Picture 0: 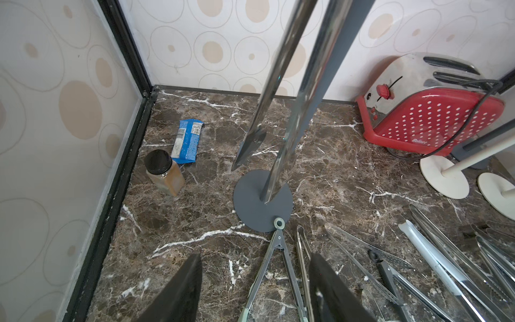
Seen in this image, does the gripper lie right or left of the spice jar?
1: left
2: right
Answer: 2
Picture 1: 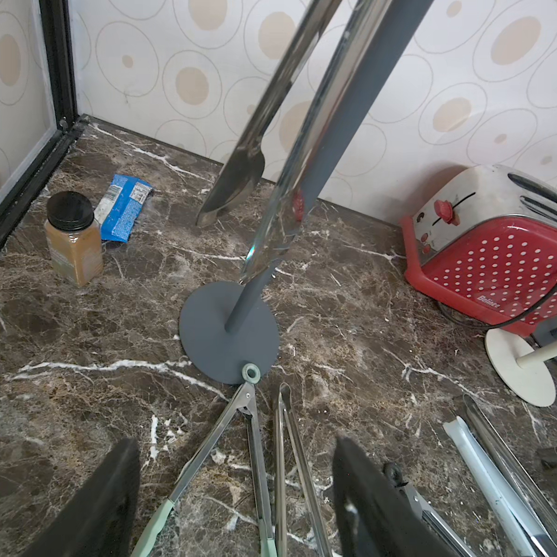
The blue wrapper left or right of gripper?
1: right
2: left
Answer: 2
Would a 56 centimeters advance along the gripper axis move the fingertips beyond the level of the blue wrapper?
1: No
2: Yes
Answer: 2
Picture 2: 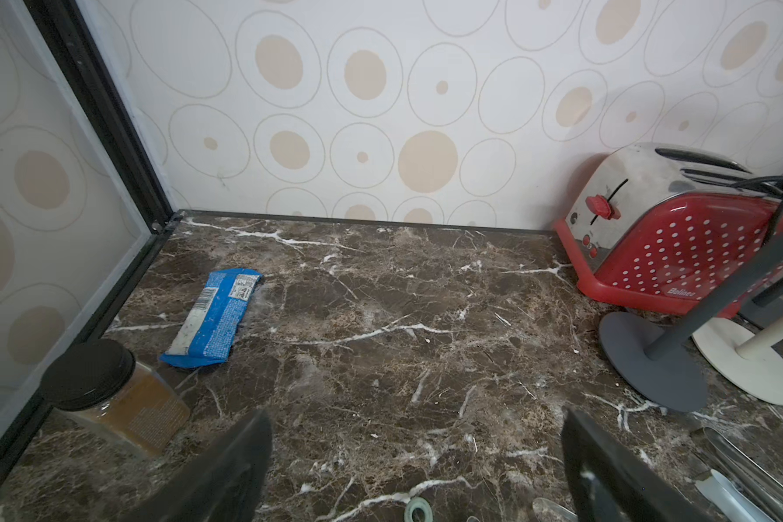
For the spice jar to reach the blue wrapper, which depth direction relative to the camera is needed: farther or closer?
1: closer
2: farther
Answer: 2
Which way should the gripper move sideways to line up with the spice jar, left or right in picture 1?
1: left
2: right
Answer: 1
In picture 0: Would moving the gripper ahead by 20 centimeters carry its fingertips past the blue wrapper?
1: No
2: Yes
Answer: 1
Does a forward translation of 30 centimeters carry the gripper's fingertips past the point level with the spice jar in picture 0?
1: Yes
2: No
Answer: 1
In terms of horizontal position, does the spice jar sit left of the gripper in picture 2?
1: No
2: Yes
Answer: 2
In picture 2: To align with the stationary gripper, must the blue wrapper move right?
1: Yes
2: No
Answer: 1
